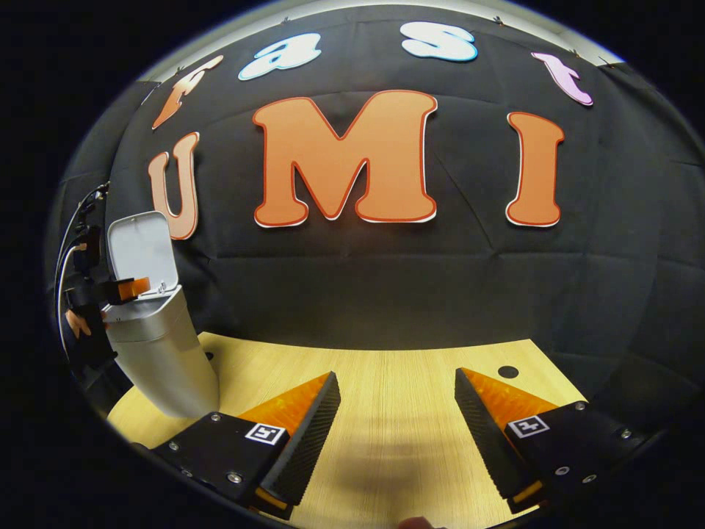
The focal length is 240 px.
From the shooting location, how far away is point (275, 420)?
85 mm

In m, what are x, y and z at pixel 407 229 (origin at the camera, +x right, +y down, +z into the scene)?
(0.110, -0.081, 0.461)

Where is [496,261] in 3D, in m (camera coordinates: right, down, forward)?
(0.326, -0.009, 0.460)

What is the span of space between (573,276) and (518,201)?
1.063 feet

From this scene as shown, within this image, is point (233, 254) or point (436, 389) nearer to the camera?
point (436, 389)

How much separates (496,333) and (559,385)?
26.6cm

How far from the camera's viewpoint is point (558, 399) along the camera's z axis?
0.946 ft

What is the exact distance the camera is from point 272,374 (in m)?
0.53

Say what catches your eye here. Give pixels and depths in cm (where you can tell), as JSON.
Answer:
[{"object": "bin", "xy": [162, 353]}, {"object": "bare wooden desktop", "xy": [394, 366], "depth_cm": 54.2}]

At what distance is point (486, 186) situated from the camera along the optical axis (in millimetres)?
399

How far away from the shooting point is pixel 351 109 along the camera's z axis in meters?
0.38

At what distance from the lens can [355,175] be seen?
0.43 m

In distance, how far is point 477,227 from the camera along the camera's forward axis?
17.19 inches

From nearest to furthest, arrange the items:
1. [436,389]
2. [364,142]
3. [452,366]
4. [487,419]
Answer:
1. [487,419]
2. [364,142]
3. [436,389]
4. [452,366]

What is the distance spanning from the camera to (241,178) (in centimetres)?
45.2

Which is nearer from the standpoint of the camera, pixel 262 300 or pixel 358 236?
pixel 358 236

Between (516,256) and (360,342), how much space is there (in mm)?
472

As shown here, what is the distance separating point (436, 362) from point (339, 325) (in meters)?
0.28
